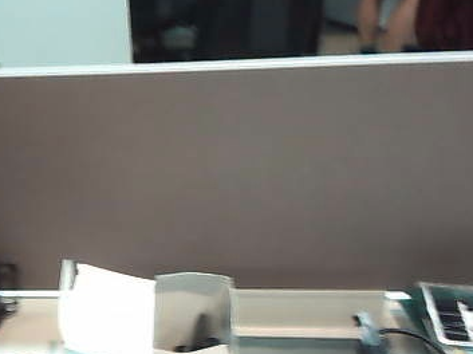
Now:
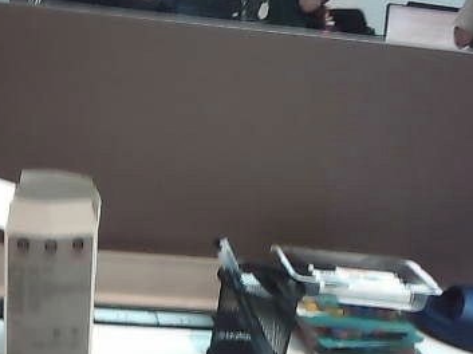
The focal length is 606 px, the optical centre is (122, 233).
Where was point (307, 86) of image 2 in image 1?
[464, 121]
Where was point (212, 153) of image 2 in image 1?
[352, 194]
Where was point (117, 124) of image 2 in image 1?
[248, 176]
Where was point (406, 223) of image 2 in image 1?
out of view
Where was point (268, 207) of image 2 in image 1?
[416, 236]
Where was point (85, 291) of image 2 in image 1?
out of view
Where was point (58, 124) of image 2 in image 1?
[188, 182]
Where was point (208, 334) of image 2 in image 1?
out of view
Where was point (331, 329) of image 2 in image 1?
out of view
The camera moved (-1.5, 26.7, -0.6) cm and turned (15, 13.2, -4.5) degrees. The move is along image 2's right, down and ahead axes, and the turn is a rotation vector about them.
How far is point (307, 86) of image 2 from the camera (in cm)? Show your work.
In image 1: (464, 121)
Lens distortion: small
With the camera's turn undone = (464, 121) rotated by (-15, -13.2, 4.5) degrees = (297, 304)
Disparity in y = 304 − 86 = 218 px
Pixels from centre = 304 − 233 = 71 px
Depth = (focal length × move down − pixels from centre × move ahead) / disparity = (606 × 26.7 − 71 × (-0.6)) / 218 = (16180.2 − (-42.6)) / 218 = 16222.8 / 218 = 74.4 cm
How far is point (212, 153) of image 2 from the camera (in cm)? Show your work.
In image 1: (352, 194)
Lens distortion: small
With the camera's turn undone = (352, 194) rotated by (-15, -13.2, 4.5) degrees = (201, 365)
Disparity in y = 365 − 153 = 212 px
Pixels from centre = 365 − 233 = 132 px
Depth = (focal length × move down − pixels from centre × move ahead) / disparity = (606 × 26.7 − 132 × (-0.6)) / 212 = (16180.2 − (-79.2)) / 212 = 16259.4 / 212 = 76.7 cm
